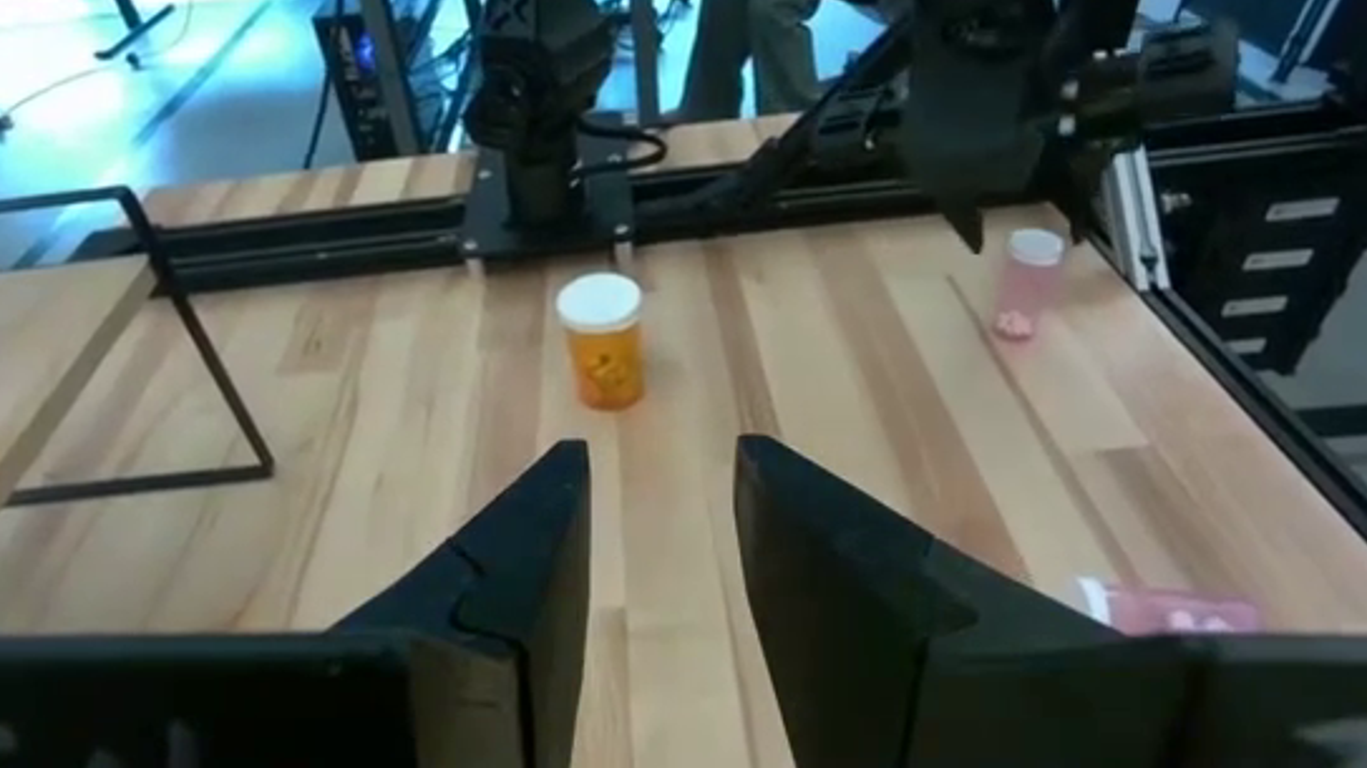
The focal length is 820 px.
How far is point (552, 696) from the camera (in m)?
0.07
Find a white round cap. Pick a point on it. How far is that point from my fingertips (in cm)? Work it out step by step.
Where the fingertips would meet: pixel (660, 475), depth ≈ 11.0 cm
White round cap: pixel (602, 298), depth ≈ 44.2 cm
Ahead = object depth - fingertip depth = 44.2 - 11.0 = 33.2 cm
Right of the fingertips ≈ 0.0 cm
Down from the fingertips ≈ -3.8 cm
Total distance = √(ahead² + right² + down²) = √(33.2² + 0.0² + (-3.8)²) = 33.4 cm
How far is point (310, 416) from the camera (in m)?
0.49
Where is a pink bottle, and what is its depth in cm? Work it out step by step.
Pixel: (1033, 270)
Opposite edges: (1020, 338), (1039, 229)
Apparent span = √((1039 - 1020)² + (338 - 229)²) = 111 px
Actual span ≈ 6.4 cm
Depth = focal length × actual span / apparent span = 820 × 6.4 / 111 = 47.3 cm
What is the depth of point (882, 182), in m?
0.59
